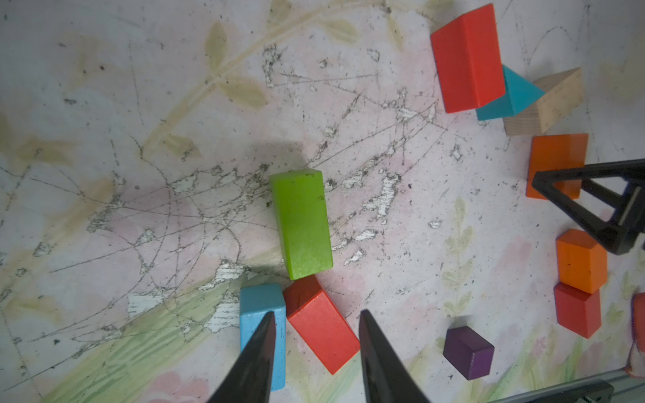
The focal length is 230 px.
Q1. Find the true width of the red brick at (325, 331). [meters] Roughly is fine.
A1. Looks like 0.03 meters.

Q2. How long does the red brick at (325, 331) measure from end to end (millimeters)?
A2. Around 66 millimeters, longest side.

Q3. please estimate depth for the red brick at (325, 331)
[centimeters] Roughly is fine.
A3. Its depth is about 16 centimeters.

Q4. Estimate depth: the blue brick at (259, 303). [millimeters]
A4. About 146 millimeters.

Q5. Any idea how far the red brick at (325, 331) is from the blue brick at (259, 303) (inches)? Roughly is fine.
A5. Somewhere around 2 inches.

